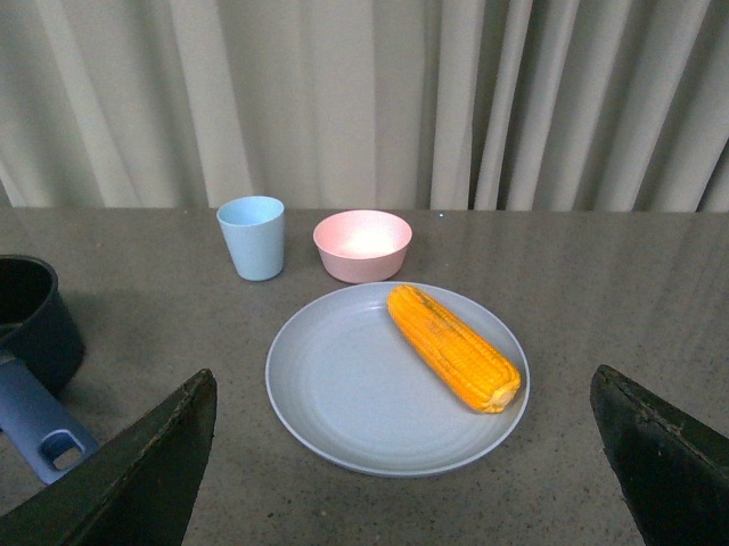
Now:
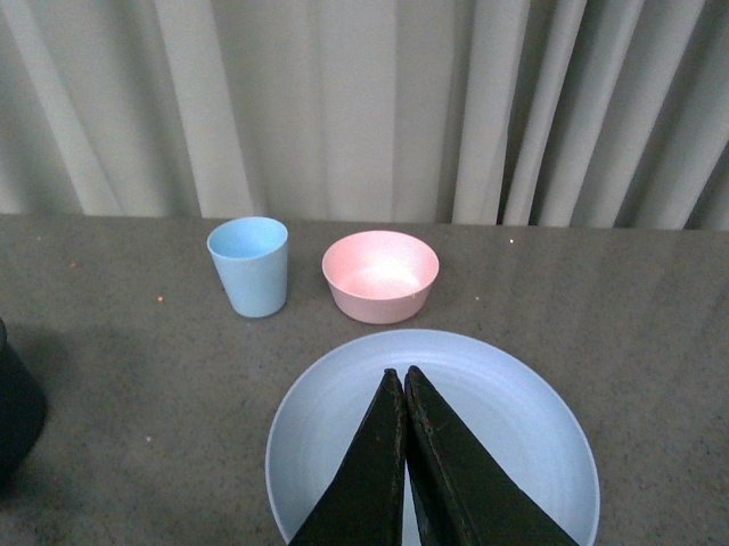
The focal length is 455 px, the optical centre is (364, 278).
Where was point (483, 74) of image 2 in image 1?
[448, 77]
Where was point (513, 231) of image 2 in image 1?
[482, 214]
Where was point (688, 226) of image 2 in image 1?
[636, 209]
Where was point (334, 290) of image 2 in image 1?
[322, 254]
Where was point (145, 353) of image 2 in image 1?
[164, 308]
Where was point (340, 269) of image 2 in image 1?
[328, 238]
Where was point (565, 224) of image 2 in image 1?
[528, 208]
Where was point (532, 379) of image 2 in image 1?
[484, 315]
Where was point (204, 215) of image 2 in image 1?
[211, 205]
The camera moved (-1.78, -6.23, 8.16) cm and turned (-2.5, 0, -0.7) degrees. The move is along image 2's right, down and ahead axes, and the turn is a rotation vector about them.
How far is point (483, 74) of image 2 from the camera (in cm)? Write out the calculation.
Same point in image 1: (448, 77)
Lens distortion: small
With the camera's turn undone = (448, 77) rotated by (2.5, 0, 0.7) degrees = (452, 54)
Disparity in x = 452 − 483 = -31 px
Pixels from centre = 452 − 364 = 88 px
Depth = (focal length × move right − pixels from centre × move ahead) ÷ disparity = (455 × (-1.78) − 88 × 8.16) ÷ (-31) = (-809.9 − 718.08) ÷ (-31) = -1527.98 ÷ (-31) = 49.3 cm
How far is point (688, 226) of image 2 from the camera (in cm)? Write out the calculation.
Same point in image 1: (636, 209)
Lens distortion: small
With the camera's turn undone = (636, 209) rotated by (2.5, 0, 0.7) degrees = (639, 192)
Disparity in x = 639 − 688 = -49 px
Pixels from centre = 639 − 364 = 275 px
Depth = (focal length × move right − pixels from centre × move ahead) ÷ disparity = (455 × (-1.78) − 275 × 8.16) ÷ (-49) = (-809.9 − 2244) ÷ (-49) = -3053.9 ÷ (-49) = 62.3 cm
